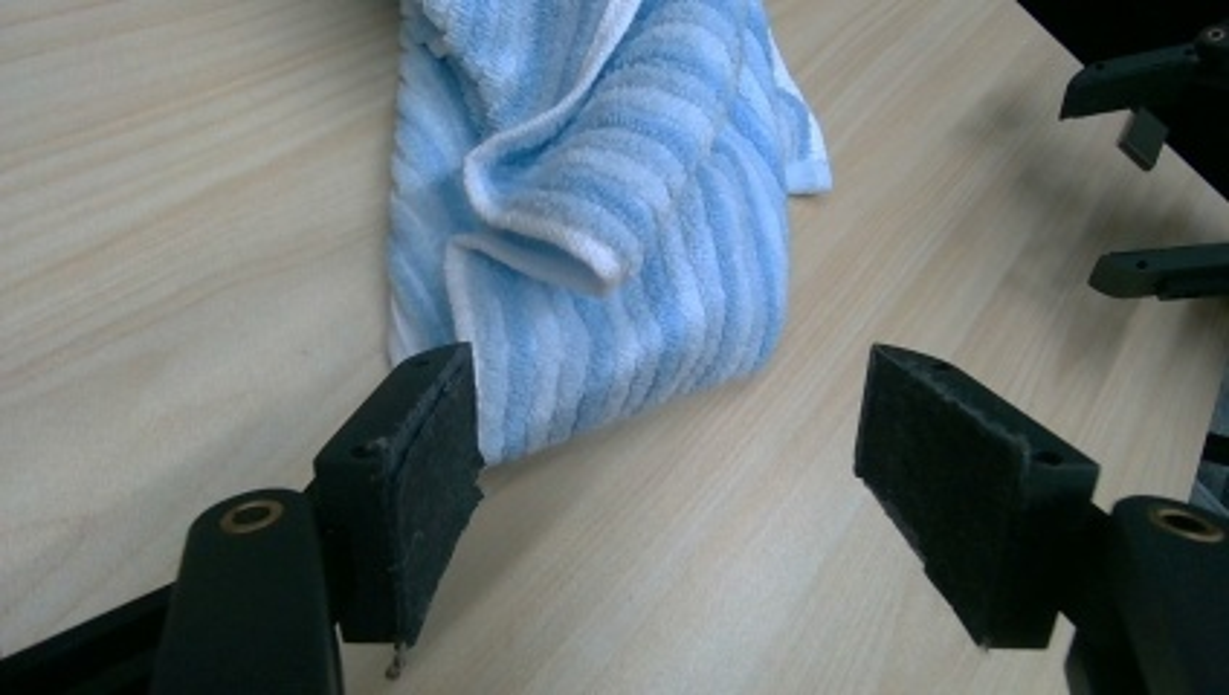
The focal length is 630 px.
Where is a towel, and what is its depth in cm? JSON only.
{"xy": [639, 186], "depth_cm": 13.2}
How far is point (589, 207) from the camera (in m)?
0.130
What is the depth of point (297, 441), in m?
0.144
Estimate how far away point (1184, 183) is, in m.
0.330
